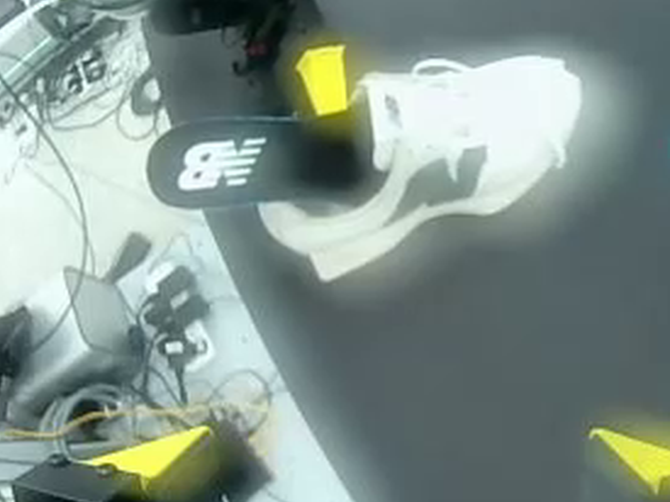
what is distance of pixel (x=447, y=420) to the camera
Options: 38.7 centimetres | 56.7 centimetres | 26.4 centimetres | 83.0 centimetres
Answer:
38.7 centimetres
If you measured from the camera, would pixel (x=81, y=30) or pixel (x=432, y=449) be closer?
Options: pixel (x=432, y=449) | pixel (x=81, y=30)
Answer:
pixel (x=432, y=449)
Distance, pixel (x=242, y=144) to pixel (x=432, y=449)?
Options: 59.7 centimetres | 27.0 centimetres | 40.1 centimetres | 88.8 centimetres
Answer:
27.0 centimetres
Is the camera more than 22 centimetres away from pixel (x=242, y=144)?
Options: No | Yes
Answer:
Yes
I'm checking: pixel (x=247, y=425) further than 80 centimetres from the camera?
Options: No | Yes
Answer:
Yes
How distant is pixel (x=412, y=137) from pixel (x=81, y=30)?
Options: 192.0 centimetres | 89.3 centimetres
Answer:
192.0 centimetres
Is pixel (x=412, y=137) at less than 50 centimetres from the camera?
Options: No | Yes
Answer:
Yes
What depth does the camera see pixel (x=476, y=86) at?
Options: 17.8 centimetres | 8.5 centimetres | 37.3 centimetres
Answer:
37.3 centimetres
